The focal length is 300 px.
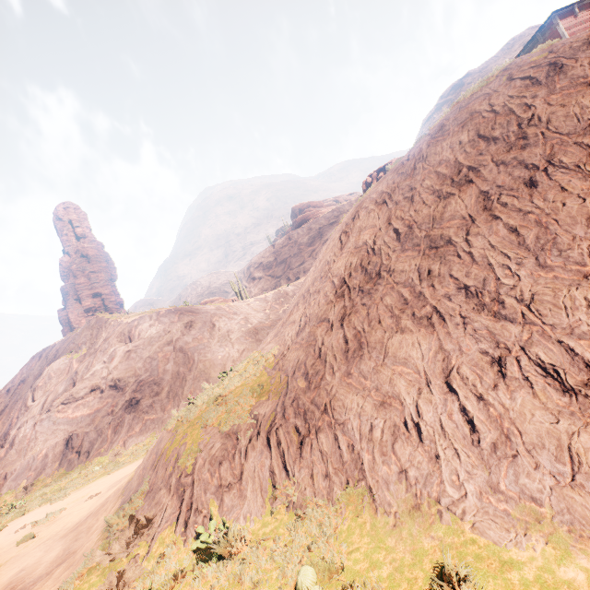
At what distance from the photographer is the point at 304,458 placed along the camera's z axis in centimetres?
642

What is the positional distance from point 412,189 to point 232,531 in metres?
9.95

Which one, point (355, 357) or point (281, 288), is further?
point (281, 288)

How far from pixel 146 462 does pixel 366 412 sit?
8.99m

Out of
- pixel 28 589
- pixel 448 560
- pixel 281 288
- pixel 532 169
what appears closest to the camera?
pixel 448 560

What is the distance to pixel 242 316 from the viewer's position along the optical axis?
30.8 meters

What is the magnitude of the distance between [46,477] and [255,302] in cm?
2266

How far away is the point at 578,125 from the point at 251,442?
990 cm

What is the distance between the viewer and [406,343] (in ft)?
21.2

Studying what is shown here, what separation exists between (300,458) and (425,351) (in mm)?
3535

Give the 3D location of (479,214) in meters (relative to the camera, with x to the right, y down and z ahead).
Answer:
(4.28, -1.87, 6.84)

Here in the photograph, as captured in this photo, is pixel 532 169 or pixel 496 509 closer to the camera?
pixel 496 509

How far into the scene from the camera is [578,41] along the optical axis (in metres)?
6.81

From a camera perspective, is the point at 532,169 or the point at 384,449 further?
the point at 532,169

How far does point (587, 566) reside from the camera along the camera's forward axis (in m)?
3.07

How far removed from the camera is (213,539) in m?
5.80

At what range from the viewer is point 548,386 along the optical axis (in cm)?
437

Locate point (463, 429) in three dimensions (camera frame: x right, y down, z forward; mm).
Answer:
(2716, 2165, 4762)

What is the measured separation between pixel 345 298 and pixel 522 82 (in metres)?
7.06

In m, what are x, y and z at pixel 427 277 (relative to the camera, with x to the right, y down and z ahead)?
(3.17, -0.41, 7.06)

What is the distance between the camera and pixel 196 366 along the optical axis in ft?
75.9

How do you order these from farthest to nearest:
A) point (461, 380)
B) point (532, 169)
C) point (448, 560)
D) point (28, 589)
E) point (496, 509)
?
point (28, 589) → point (532, 169) → point (461, 380) → point (496, 509) → point (448, 560)

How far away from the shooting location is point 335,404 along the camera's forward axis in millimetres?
6730
